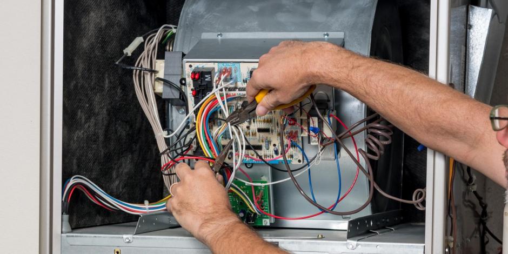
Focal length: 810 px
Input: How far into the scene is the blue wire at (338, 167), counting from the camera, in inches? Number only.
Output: 49
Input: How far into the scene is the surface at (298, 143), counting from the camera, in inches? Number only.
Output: 48
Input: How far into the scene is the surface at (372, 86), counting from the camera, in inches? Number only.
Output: 41
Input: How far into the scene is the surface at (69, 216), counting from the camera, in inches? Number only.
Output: 46
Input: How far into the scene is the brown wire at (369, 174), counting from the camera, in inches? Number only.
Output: 45
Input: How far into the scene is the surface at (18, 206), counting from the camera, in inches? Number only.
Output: 44
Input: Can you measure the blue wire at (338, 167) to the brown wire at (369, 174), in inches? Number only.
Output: 4
